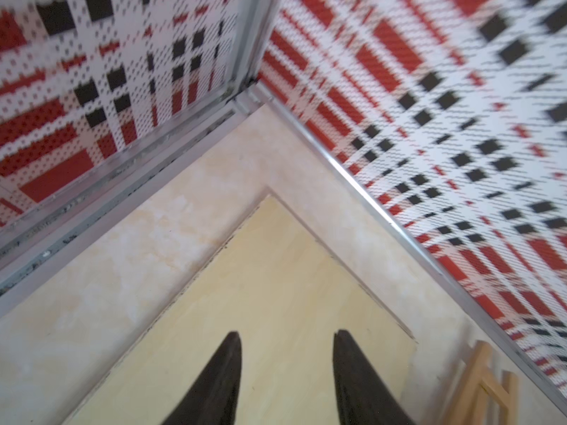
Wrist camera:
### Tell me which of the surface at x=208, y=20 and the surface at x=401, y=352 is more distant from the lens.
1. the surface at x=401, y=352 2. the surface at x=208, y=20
1.

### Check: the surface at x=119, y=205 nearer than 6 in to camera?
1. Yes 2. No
2.

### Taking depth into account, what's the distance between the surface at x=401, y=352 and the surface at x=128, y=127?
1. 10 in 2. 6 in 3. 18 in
3.

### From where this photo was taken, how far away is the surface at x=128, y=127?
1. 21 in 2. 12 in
2.

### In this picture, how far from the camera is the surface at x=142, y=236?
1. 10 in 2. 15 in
1.

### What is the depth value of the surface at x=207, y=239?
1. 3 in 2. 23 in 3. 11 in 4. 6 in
3.

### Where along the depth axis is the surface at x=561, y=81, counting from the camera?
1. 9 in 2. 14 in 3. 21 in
1.

